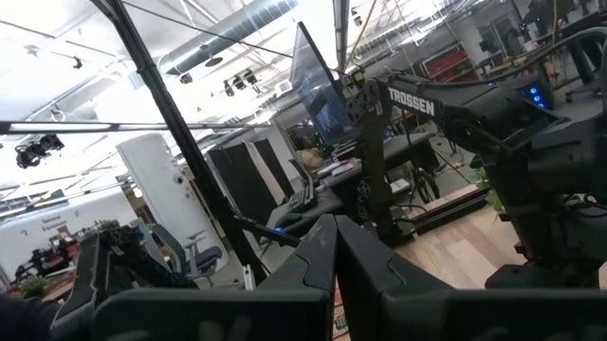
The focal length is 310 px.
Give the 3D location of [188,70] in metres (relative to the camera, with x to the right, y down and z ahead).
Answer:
(-1.371, -1.204, 3.623)

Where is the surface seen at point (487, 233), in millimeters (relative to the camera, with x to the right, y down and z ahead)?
(363, 120, 606)

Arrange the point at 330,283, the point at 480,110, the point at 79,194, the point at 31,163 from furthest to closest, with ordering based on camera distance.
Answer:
the point at 79,194
the point at 31,163
the point at 480,110
the point at 330,283

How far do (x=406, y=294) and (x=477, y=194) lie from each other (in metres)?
0.810

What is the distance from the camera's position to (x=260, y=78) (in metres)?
4.575

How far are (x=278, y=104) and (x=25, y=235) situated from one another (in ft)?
11.776

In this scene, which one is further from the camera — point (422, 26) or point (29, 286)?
point (422, 26)

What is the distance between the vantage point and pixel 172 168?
3807 millimetres

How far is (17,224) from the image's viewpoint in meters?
3.655

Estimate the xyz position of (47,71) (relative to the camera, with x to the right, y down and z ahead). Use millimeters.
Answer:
(-2502, -987, 2979)

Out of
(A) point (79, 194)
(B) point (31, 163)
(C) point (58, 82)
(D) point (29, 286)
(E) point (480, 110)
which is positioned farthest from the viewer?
(A) point (79, 194)

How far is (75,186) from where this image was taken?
410.1 cm

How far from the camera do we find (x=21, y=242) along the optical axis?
11.864ft

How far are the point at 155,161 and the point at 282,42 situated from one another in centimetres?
242.3

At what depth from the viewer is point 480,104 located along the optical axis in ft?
1.084

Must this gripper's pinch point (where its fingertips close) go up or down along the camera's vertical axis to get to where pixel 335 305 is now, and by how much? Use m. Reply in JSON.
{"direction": "down", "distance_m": 0.244}

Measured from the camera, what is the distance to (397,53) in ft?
13.596

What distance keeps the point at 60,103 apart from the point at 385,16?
4.135 metres

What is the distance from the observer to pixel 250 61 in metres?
4.529

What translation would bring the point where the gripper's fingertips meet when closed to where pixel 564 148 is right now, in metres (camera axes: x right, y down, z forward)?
(0.220, -0.040, 0.161)

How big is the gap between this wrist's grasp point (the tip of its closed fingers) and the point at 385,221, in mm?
681

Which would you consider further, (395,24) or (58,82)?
(395,24)

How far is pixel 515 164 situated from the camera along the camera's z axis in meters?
0.308

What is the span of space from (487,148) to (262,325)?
0.348 metres

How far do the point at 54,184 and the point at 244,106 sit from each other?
2.699m

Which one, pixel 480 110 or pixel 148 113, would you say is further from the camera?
pixel 148 113

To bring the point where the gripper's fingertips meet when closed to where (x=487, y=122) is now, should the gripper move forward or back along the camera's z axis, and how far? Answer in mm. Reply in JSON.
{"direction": "forward", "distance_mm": 209}
